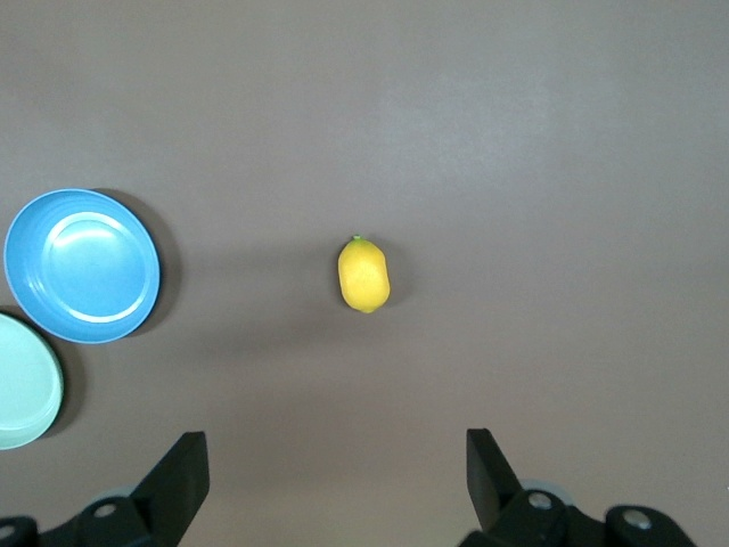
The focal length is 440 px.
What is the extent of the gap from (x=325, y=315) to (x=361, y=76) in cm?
29.5

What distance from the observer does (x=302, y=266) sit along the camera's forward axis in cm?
56.3

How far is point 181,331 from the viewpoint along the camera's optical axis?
58.6 cm

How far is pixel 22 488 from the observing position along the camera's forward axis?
0.643 m

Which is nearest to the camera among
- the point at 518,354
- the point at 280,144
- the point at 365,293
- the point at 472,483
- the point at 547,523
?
the point at 547,523

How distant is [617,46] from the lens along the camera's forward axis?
50.0 centimetres

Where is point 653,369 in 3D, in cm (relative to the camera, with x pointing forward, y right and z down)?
(57.0, 37.4, 12.3)

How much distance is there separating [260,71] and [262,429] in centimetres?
46.4

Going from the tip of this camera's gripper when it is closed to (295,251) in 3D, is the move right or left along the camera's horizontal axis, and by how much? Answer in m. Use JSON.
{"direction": "left", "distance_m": 0.080}

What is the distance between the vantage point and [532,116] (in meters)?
0.518

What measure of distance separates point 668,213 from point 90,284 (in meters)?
0.733

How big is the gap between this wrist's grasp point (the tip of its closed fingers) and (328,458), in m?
0.492

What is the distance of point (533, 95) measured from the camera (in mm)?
513

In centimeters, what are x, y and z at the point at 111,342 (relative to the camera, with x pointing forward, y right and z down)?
(59.3, -34.7, 9.1)

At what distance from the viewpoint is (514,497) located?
11.0 cm

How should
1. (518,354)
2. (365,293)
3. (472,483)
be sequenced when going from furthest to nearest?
(518,354), (365,293), (472,483)

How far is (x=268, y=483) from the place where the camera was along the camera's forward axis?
624 millimetres

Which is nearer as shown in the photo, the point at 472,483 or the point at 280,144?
the point at 472,483

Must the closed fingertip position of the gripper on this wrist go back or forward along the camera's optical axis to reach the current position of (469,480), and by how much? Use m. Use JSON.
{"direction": "back", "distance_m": 0.021}

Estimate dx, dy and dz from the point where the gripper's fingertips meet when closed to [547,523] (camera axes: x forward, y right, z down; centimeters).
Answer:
(-6.8, 5.1, -0.5)

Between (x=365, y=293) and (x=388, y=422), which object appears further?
(x=388, y=422)

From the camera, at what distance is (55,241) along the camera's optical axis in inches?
22.08

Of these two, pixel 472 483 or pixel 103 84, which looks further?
pixel 103 84

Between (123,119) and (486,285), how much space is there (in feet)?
1.626

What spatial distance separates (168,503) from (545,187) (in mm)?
522

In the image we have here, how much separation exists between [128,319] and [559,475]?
0.616 metres

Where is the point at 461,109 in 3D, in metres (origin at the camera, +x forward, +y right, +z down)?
(0.520, 0.112, -0.196)
